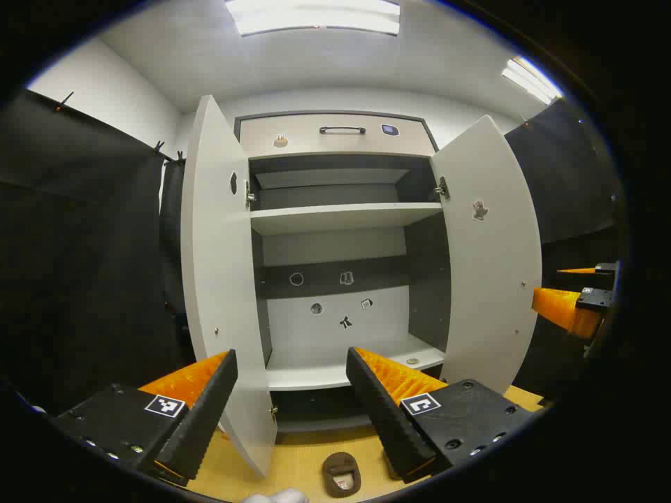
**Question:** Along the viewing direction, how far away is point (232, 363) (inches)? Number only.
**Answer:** 5

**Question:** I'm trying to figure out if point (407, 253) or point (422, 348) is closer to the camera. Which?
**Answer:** point (422, 348)

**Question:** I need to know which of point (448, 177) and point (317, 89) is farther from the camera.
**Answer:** point (317, 89)

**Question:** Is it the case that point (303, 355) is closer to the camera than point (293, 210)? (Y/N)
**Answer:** N

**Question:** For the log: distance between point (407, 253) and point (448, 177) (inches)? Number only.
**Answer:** 14

